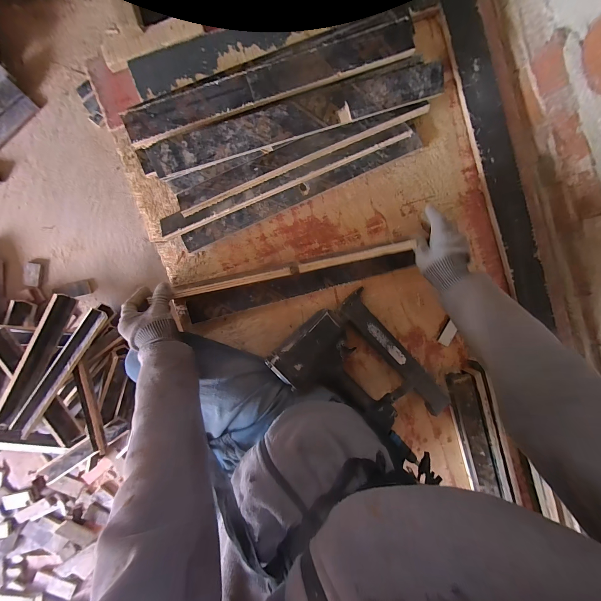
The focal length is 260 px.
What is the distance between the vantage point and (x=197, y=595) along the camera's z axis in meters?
0.23

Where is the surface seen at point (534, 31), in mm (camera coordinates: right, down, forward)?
(428, -493, 475)

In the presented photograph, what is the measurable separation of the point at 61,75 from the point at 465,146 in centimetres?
151.0

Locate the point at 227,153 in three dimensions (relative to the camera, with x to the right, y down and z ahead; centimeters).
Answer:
(-12.5, -25.1, 44.3)

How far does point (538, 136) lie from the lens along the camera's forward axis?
538mm

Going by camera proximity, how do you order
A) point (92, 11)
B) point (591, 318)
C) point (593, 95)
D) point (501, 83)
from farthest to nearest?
1. point (92, 11)
2. point (591, 318)
3. point (501, 83)
4. point (593, 95)

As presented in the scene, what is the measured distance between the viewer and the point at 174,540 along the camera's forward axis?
25.5 centimetres

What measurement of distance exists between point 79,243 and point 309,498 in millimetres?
1347

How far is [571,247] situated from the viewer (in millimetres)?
563

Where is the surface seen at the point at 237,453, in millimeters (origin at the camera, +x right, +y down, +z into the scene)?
(-108, 264, 448)

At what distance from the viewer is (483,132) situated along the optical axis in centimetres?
51.8

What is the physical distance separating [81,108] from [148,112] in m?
1.04

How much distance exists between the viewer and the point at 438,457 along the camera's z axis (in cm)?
59.2

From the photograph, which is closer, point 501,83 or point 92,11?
point 501,83

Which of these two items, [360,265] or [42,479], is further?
[42,479]

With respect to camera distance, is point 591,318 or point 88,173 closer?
point 591,318

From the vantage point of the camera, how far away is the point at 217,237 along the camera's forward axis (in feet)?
1.69

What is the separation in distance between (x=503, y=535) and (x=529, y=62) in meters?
0.76

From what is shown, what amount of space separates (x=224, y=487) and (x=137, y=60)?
760mm

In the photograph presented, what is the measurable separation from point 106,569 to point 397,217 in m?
0.64

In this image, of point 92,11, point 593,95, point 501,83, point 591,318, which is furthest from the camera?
point 92,11

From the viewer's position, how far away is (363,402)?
1.620 ft

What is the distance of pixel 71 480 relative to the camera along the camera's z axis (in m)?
1.15
